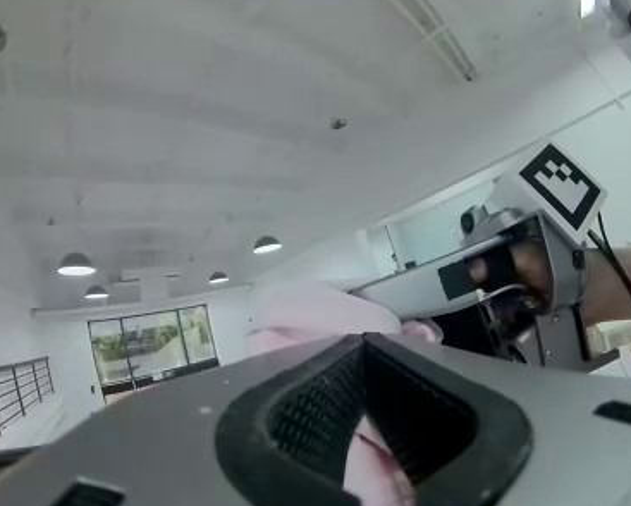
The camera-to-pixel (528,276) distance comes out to 15 centimetres.
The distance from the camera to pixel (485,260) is 16 centimetres.
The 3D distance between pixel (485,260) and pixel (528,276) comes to 4 centimetres.
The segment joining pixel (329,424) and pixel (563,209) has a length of 19 centimetres.
